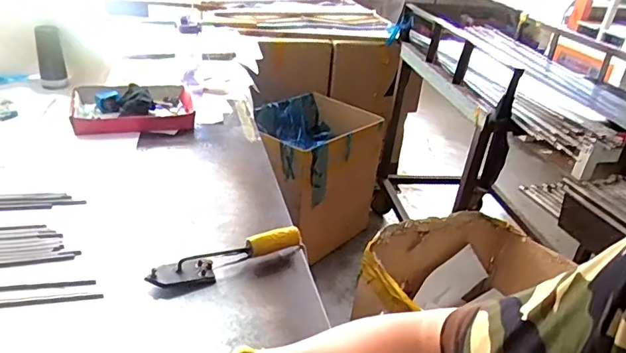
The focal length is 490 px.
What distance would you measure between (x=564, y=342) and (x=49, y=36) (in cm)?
161.0

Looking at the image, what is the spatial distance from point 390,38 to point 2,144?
180.3 centimetres

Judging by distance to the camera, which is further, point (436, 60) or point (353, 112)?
point (353, 112)

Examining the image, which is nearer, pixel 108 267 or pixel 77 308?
pixel 77 308

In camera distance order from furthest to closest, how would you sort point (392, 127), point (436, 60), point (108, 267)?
point (392, 127) > point (436, 60) > point (108, 267)

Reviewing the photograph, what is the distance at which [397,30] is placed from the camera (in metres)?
2.323

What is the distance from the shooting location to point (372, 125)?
2159 millimetres

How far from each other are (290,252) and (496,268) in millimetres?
974

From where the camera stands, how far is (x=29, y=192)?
1.016 m

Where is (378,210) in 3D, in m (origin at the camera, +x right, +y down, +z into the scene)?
(0.327, 0.166, 2.426)

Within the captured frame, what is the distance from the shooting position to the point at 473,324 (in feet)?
1.170

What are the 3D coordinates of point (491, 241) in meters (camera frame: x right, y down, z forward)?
(0.565, 0.205, 1.546)

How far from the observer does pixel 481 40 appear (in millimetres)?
2247

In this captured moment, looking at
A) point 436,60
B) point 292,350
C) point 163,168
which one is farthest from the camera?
point 436,60

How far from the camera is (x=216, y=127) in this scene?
1.401m

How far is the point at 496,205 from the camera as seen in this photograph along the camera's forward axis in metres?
2.438

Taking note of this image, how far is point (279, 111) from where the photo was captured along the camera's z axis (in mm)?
2232

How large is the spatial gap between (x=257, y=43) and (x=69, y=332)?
1792mm

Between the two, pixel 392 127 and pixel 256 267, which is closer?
pixel 256 267

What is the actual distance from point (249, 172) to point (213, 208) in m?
0.163

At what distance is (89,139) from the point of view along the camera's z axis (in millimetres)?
1225

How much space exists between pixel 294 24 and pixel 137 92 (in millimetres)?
1588

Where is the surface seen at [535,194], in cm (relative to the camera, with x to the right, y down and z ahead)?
(56.1, 4.6, 123.2)
